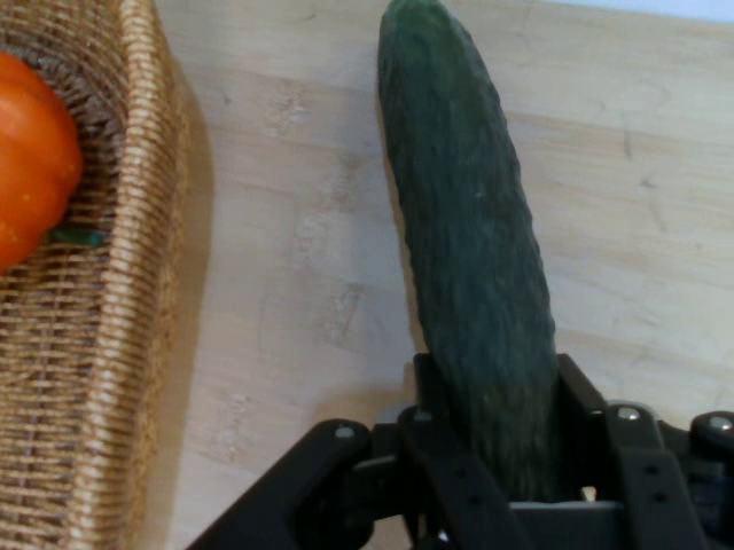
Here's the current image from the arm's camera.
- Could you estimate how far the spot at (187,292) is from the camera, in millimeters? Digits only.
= 259
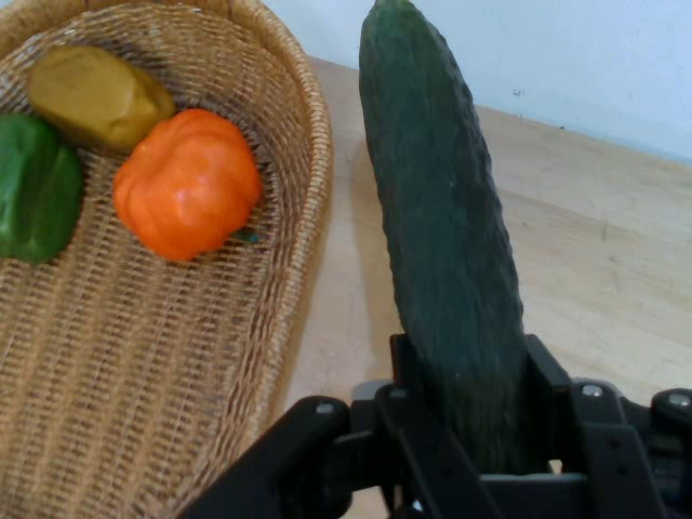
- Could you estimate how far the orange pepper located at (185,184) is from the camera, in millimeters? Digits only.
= 328
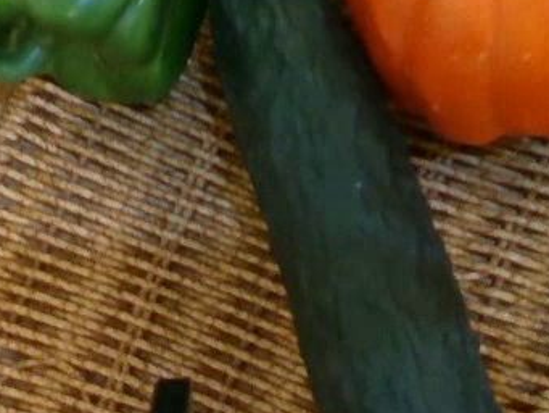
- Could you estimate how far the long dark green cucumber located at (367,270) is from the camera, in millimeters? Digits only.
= 223
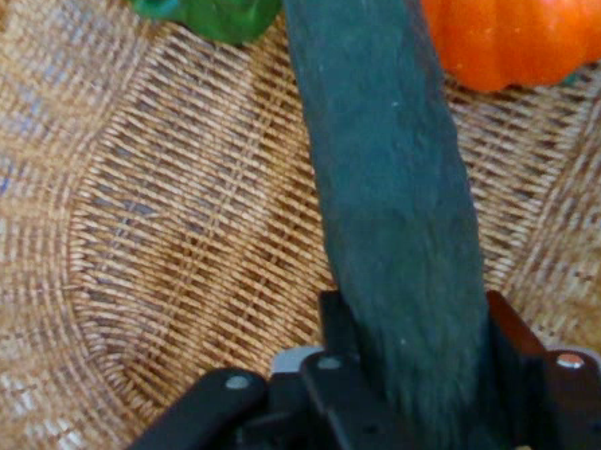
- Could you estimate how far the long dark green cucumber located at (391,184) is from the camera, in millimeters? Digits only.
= 163
